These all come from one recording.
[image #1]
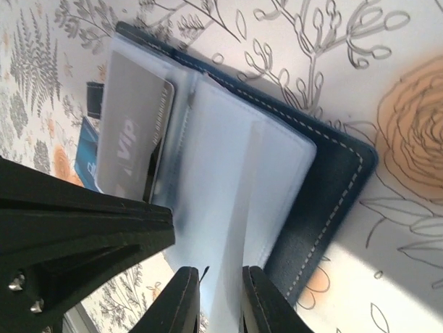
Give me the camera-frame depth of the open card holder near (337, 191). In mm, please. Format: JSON {"answer_mm": 97}
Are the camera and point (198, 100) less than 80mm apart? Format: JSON {"answer": false}
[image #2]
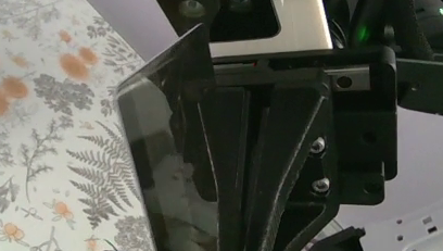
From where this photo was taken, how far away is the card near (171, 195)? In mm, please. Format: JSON {"answer_mm": 106}
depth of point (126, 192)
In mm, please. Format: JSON {"answer_mm": 512}
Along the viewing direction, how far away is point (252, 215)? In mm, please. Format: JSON {"answer_mm": 157}
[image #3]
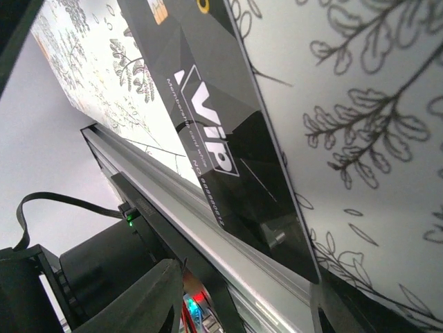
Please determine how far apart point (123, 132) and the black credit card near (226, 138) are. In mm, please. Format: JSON {"answer_mm": 141}
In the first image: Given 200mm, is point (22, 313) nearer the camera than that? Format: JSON {"answer": true}
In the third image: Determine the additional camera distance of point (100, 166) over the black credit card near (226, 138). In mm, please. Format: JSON {"answer_mm": 424}
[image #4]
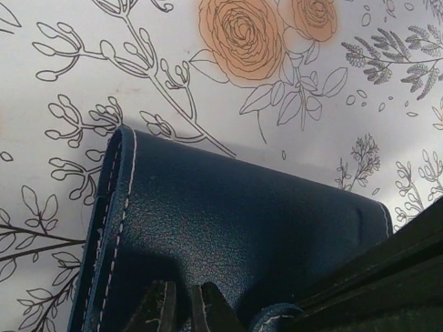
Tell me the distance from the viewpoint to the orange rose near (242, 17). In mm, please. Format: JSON {"answer_mm": 143}
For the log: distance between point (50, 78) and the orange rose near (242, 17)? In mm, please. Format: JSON {"answer_mm": 74}
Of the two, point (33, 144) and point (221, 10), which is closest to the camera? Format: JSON {"answer": "point (33, 144)"}
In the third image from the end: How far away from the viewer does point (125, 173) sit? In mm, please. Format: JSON {"answer_mm": 530}
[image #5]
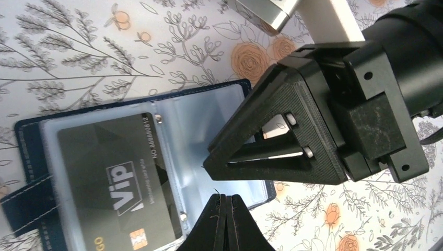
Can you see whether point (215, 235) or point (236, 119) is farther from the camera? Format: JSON {"answer": "point (236, 119)"}
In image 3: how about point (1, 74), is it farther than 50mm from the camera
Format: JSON {"answer": true}
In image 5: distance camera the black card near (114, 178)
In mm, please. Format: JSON {"answer_mm": 136}
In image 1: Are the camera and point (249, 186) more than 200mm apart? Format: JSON {"answer": false}
